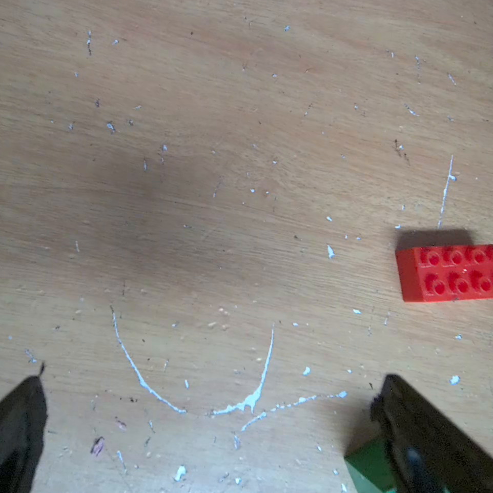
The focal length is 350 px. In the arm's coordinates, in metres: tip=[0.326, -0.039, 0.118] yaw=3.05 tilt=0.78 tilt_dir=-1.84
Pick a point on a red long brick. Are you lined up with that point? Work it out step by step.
Red long brick: pixel (454, 272)
Spot straight below the gripper: (171, 347)
Offset right in the image ≈ 0.178 m
Offset up in the image ≈ 0.041 m
Image right, in the arm's axes = (cos(yaw), sin(yaw)) = (cos(3.05), sin(3.05)) = (-0.996, 0.091)
Image up, in the arm's axes = (-sin(yaw), cos(yaw)) = (-0.091, -0.996)
Move = offset right * image right + offset up * image up = 0.178 * (-0.996, 0.091) + 0.041 * (-0.091, -0.996) = (-0.181, -0.025) m
Target = tip + move = (0.326, -0.039) + (-0.181, -0.025) = (0.145, -0.064) m
Distance to move = sqrt((-0.181)^2 + (-0.025)^2) = 0.183 m
Lined up (within 0.02 m)? 0.183 >= 0.02, so no
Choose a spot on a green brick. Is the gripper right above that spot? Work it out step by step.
Green brick: pixel (366, 465)
Spot straight below the gripper: (171, 347)
Offset right in the image ≈ 0.108 m
Offset up in the image ≈ -0.057 m
Image right, in the arm's axes = (cos(yaw), sin(yaw)) = (cos(3.05), sin(3.05)) = (-0.996, 0.091)
Image up, in the arm's axes = (-sin(yaw), cos(yaw)) = (-0.091, -0.996)
Move = offset right * image right + offset up * image up = 0.108 * (-0.996, 0.091) + (-0.057) * (-0.091, -0.996) = (-0.102, 0.067) m
Target = tip + move = (0.326, -0.039) + (-0.102, 0.067) = (0.224, 0.028) m
Distance to move = sqrt((-0.102)^2 + 0.067^2) = 0.122 m
Lined up (within 0.02 m)? 0.122 >= 0.02, so no
